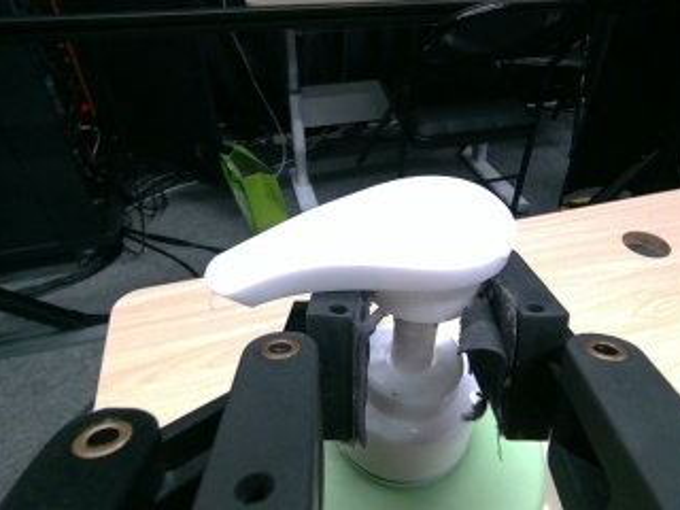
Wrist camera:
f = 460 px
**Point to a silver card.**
I can't spot any silver card.

**Quick one: depth of the white collar?**
The white collar sits about 118 mm away.

**I want to know how far the spot at x=37, y=389 is from the camera.**
About 1143 mm from the camera.

**I want the one farther from the camera, the spot at x=345, y=147 or the spot at x=100, y=245.**
Farther: the spot at x=345, y=147

